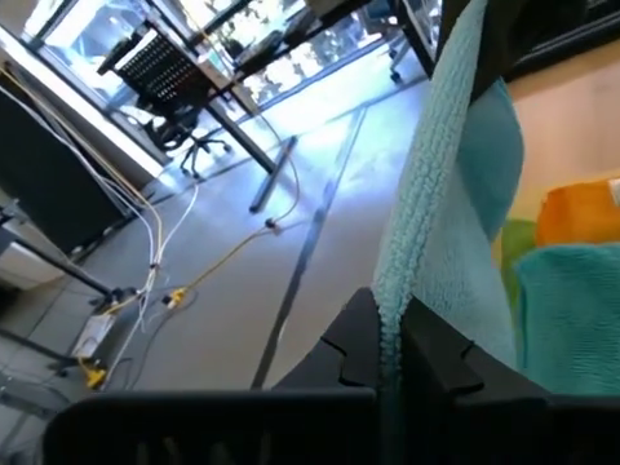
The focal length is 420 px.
[request] Give me the range from the camera to the point at <380, 306>. [meters] Round it. Answer in JSON.
[reply] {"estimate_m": 0.1}
[request] Next, the distance between the point at <301, 314> and the point at <296, 127>. [meters] Round it. Answer in JSON.
[reply] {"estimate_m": 2.0}
[request] How far away from the viewer does the point at <301, 314> sit (meters)? Round it. Answer in JSON.
[reply] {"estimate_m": 1.9}
[request] Find the depth of the point at <27, 328>. [meters] Round it. Answer in JSON.
[reply] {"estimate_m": 4.1}
[request] Would you say the point at <295, 381> lies more than 0.043 m from where the camera is? Answer in JSON.
[reply] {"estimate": true}
[request] I'd like the distance from the camera to the point at <340, 216>. [meters] Round it. Answer in JSON.
[reply] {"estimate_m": 2.2}
[request] I need the actual distance from the point at <357, 34> to the point at <340, 216>, not the on-screen one. [meters] Round it. Answer in JSON.
[reply] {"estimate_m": 1.9}
[request] how far between the point at <27, 328> and the point at <295, 381>
[meters] Round it. Answer in JSON.
[reply] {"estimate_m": 4.9}
